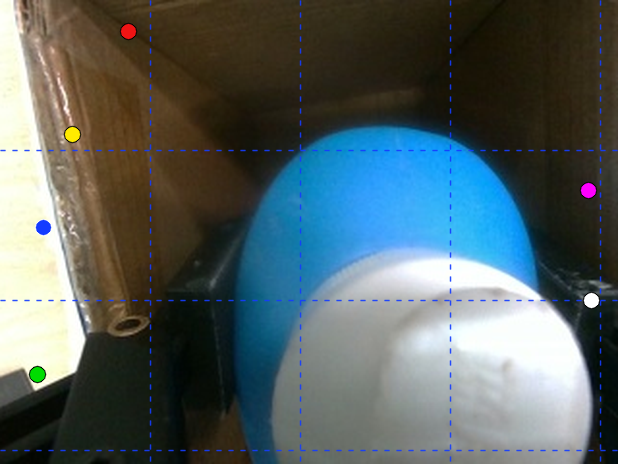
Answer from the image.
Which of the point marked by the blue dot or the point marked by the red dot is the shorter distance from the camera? point marked by the red dot
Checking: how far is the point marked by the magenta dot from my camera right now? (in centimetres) 8.1
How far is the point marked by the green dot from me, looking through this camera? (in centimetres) 27.6
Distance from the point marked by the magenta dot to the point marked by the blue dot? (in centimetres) 28.5
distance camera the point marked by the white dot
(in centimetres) 6.5
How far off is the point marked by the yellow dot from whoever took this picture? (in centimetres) 7.2
